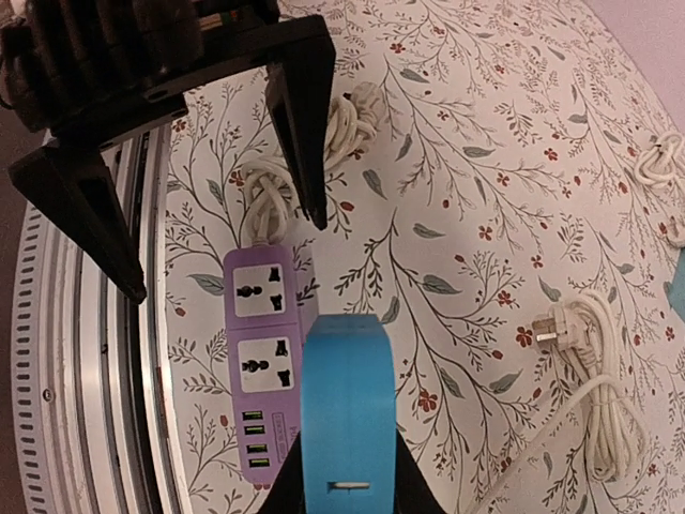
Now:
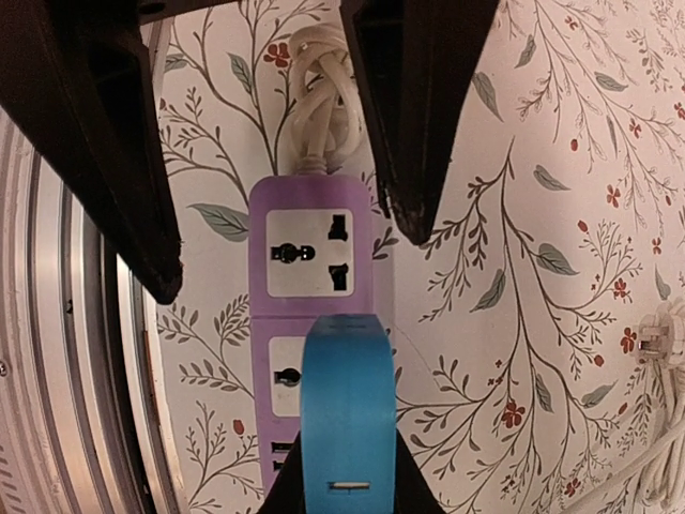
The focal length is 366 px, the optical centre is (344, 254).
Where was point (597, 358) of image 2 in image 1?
[495, 352]
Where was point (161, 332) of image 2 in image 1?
[170, 357]
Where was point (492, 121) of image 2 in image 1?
[379, 201]
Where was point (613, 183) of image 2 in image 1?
[484, 223]
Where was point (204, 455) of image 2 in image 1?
[200, 446]
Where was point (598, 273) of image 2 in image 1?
[480, 289]
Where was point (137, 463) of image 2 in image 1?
[149, 467]
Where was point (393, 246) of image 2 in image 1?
[316, 289]
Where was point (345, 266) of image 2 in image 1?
[279, 295]
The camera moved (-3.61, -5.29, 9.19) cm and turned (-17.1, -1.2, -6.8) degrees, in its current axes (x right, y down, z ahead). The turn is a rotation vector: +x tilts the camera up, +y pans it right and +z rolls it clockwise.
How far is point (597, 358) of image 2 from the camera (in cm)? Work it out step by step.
Match in image 1: (495, 352)
Lens distortion: too large to triangulate
Depth ~ 17.9 cm
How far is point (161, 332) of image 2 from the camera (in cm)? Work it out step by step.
Match in image 1: (170, 357)
Lens distortion: too large to triangulate
Depth ~ 16.3 cm
